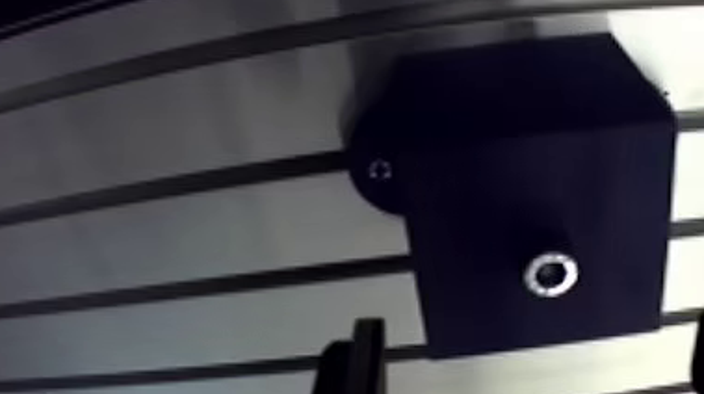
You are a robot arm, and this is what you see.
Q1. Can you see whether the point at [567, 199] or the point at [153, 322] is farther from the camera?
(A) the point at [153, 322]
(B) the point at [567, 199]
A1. (A)

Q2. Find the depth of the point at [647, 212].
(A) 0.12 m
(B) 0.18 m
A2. (B)

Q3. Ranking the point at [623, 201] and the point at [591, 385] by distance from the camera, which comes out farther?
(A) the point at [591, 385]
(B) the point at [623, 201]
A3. (A)

